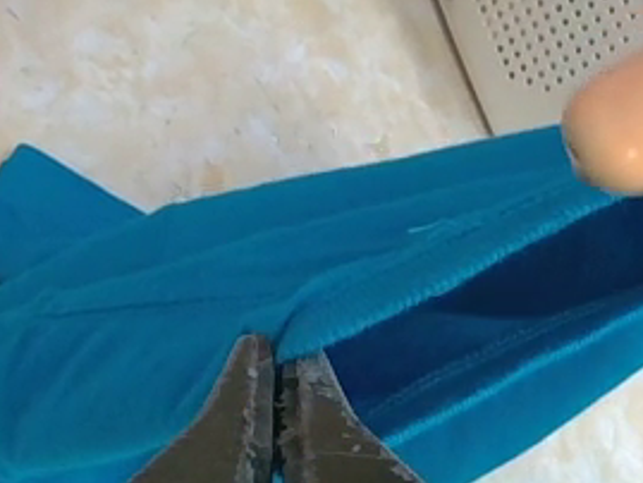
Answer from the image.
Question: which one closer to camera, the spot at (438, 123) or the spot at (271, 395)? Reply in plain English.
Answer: The nearer to the camera, of the spot at (438, 123) and the spot at (271, 395), is the spot at (271, 395).

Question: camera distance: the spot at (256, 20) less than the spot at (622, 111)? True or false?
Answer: False.

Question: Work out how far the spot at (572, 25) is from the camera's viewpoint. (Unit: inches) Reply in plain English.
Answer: The spot at (572, 25) sits 24.0 inches from the camera.

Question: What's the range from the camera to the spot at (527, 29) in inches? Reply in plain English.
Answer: The spot at (527, 29) appears at a camera distance of 25.0 inches.

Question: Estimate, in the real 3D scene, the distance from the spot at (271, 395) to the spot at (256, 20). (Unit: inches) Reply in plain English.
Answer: A string stretched from the spot at (271, 395) to the spot at (256, 20) would measure 18.3 inches.

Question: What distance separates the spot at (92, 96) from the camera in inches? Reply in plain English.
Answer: From where the picture was taken, the spot at (92, 96) is about 17.9 inches away.

